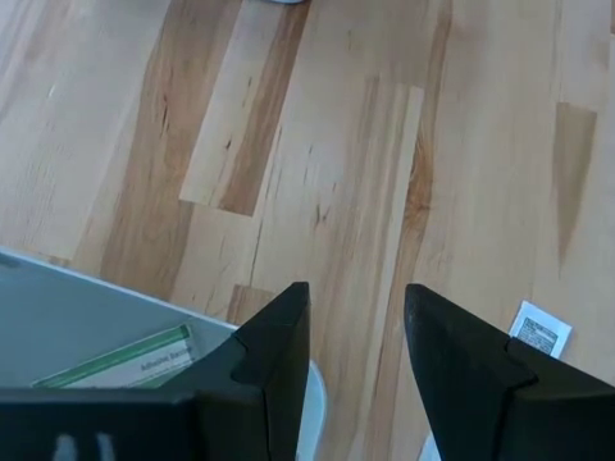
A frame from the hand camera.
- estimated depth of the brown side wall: not in view
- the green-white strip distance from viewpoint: 215mm
